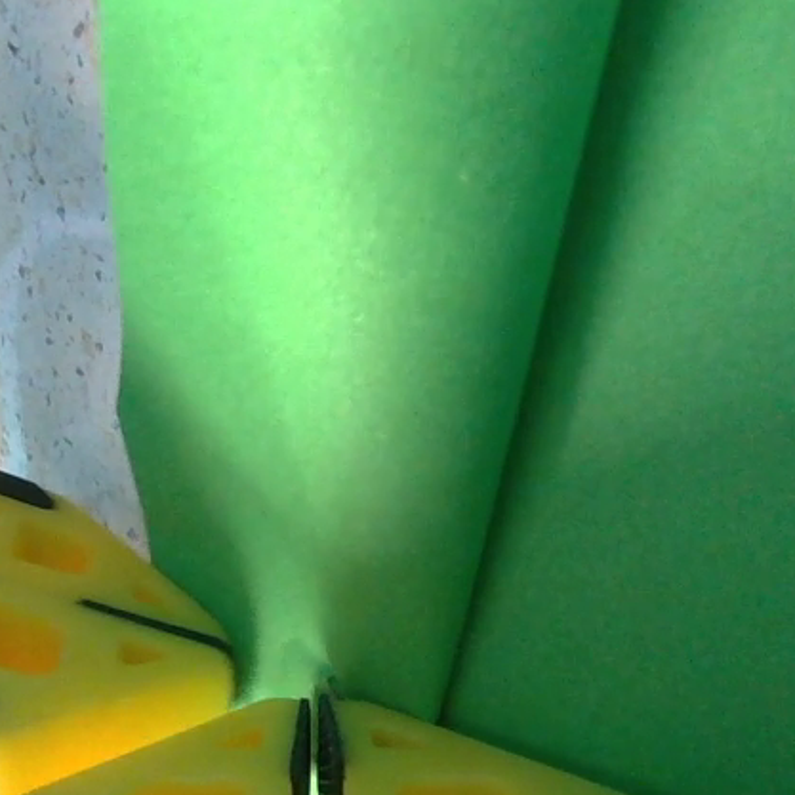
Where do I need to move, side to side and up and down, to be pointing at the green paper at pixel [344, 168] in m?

0.002 meters to the right, 0.065 meters up

